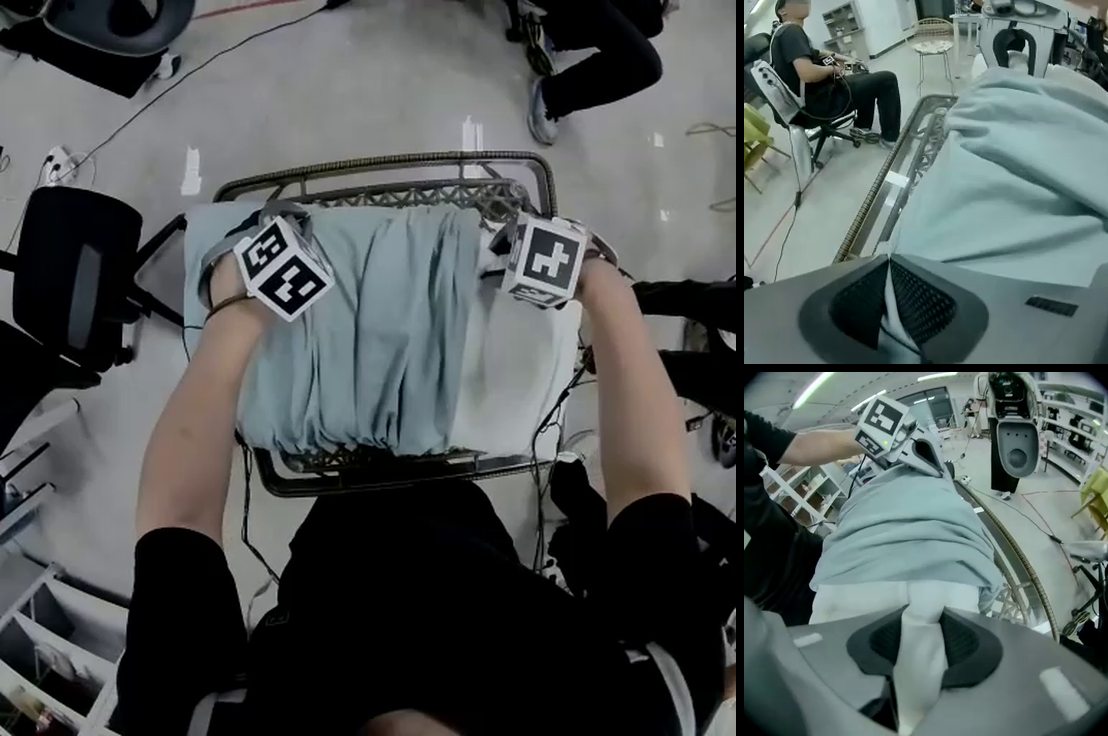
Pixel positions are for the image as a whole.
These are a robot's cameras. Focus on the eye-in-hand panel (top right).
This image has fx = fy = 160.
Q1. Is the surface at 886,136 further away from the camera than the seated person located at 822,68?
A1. Yes.

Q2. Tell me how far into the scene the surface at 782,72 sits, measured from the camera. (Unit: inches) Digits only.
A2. 19.5

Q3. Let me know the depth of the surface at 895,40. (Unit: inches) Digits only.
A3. 117.6

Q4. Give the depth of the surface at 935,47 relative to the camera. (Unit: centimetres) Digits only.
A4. 130.2

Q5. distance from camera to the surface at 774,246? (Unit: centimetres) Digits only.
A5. 79.1

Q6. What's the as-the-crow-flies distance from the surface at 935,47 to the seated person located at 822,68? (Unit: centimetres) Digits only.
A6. 123.3

